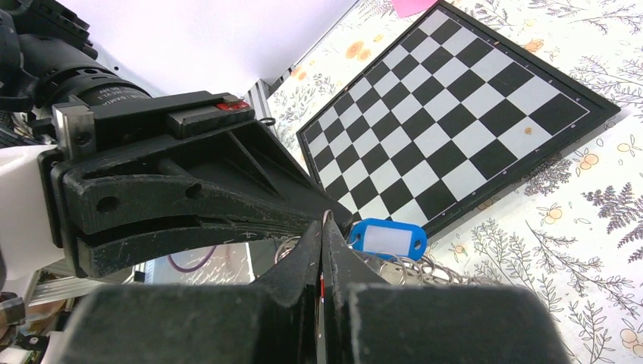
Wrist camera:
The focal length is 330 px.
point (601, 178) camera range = 28.9 cm.
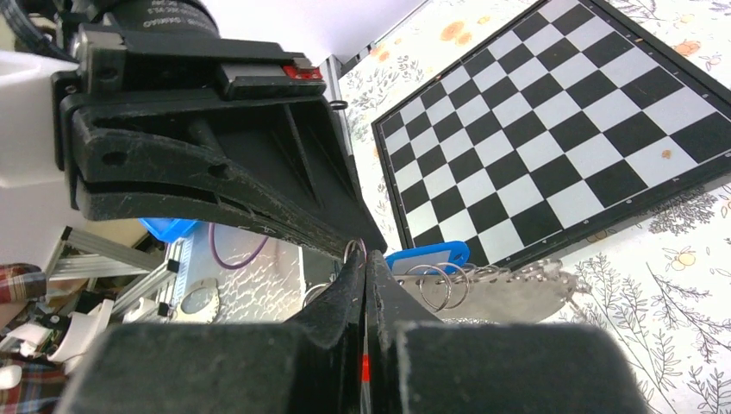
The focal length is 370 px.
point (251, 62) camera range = 15.2 cm.
